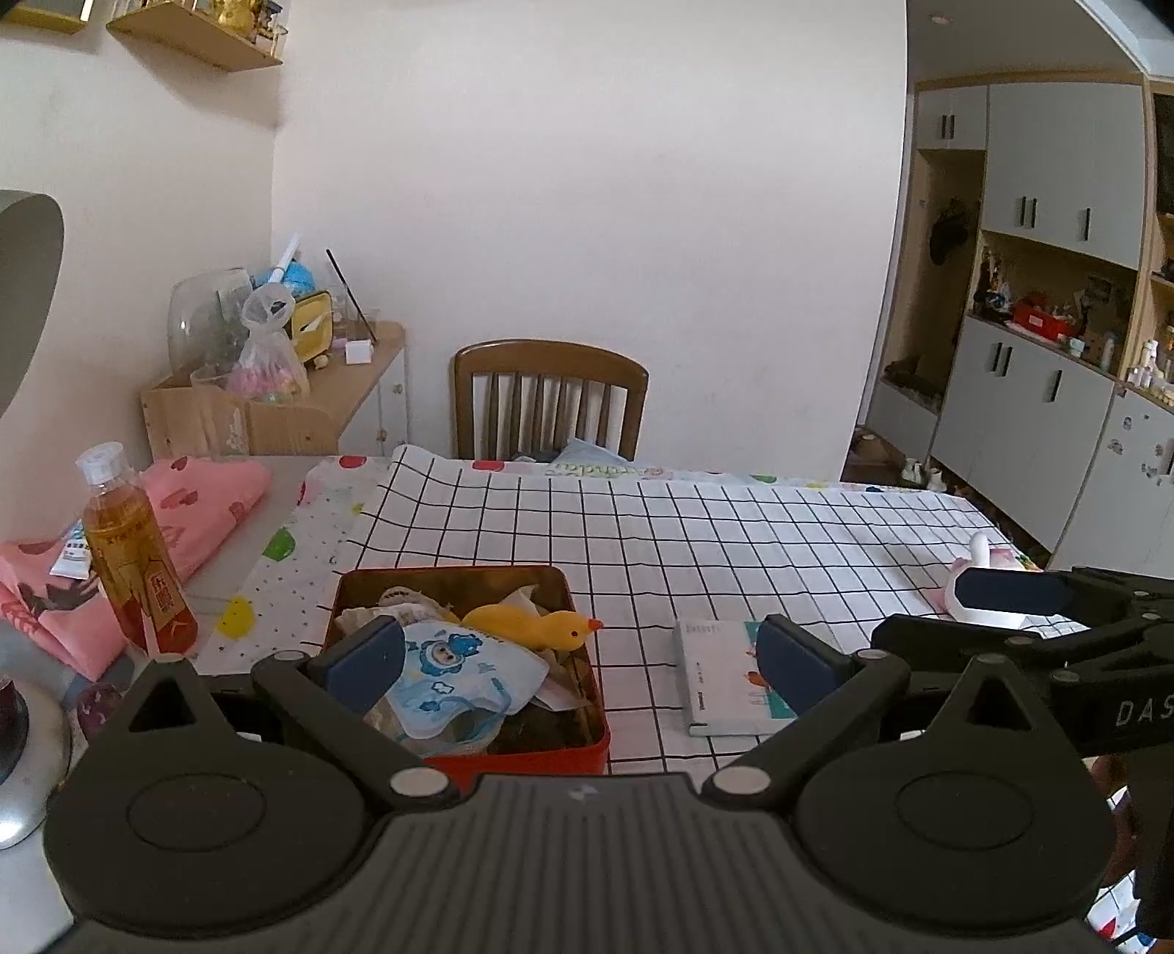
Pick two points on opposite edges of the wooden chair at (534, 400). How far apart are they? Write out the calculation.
True span ≈ 45.2 cm
Edges: (451, 399), (644, 402)
Span in the image = sqrt((644 - 451)^2 + (402 - 399)^2) = 193 px
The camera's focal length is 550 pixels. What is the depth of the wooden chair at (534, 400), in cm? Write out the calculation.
Distance = focal length * true span / span in the image = 550 * 45.2 / 193 = 128.8 cm
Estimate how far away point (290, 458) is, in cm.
68.9
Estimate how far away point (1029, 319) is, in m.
1.812
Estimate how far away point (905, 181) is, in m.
2.412
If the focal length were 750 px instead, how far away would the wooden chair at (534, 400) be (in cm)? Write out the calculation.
Distance = focal length * true span / span in the image = 750 * 45.2 / 193 = 175.6 cm
